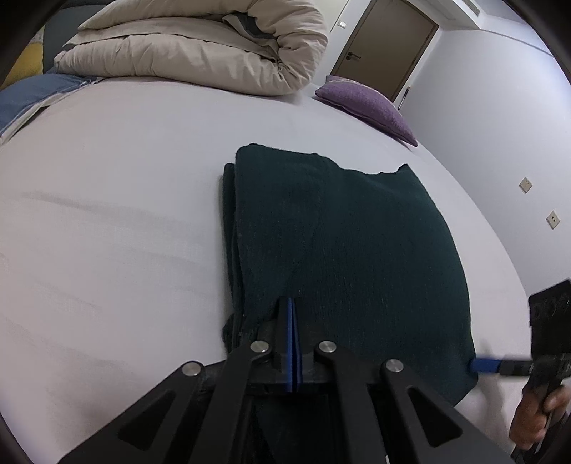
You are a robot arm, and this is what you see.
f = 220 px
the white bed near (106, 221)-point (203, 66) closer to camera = white bed near (106, 221)
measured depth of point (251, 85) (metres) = 0.39
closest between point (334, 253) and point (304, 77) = point (334, 253)
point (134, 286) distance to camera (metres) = 0.11
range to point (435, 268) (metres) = 0.16
